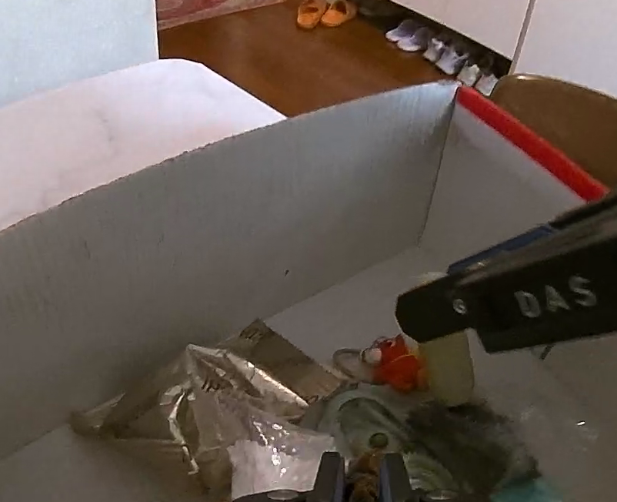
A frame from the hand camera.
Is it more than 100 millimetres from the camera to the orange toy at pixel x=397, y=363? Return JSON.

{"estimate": true}

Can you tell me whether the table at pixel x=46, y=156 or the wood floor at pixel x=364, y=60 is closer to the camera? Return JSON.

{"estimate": "table"}

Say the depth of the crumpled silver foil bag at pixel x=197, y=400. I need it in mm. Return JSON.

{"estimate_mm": 192}

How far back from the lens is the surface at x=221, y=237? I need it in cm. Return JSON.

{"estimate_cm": 23.9}

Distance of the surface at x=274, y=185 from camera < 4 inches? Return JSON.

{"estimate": false}

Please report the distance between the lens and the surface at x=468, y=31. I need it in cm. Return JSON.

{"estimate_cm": 195.4}

